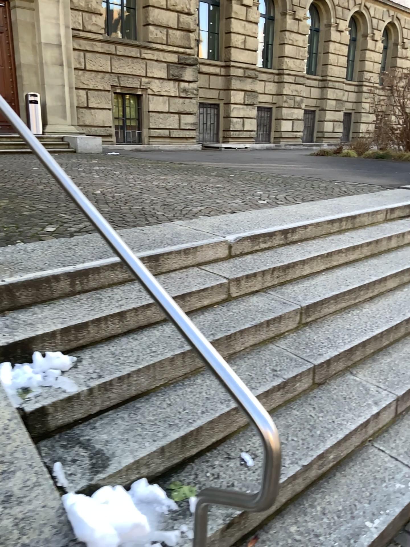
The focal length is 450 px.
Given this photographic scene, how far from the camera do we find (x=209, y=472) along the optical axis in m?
1.85

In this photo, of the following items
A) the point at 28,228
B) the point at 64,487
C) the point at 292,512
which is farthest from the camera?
the point at 28,228

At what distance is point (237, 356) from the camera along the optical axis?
7.86 feet

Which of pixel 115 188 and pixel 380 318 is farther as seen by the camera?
pixel 115 188

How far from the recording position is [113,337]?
2.28 meters

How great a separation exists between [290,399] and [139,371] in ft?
2.69

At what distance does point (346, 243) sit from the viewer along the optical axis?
150 inches

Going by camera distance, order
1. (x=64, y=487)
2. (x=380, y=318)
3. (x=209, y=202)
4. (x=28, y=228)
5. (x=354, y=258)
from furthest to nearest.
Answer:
(x=209, y=202)
(x=354, y=258)
(x=28, y=228)
(x=380, y=318)
(x=64, y=487)

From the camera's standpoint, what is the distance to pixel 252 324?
2568 mm

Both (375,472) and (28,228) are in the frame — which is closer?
(375,472)

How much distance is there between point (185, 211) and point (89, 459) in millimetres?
2676

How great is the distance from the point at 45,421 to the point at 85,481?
0.33m

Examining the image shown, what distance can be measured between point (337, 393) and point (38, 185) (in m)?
3.88

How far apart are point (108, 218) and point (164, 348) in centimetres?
168

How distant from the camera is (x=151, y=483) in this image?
5.89 feet

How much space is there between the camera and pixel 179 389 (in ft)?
7.07

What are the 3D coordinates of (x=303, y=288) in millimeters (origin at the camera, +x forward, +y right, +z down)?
(3117, 685, 145)

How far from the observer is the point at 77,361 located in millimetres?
2055

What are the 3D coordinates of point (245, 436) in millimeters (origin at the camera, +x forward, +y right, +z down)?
(2064, 190, 770)

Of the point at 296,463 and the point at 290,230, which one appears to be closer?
the point at 296,463

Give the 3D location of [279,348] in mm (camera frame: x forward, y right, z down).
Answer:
(2582, 433, 462)

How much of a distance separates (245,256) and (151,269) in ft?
2.56

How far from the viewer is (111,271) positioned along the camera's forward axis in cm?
260
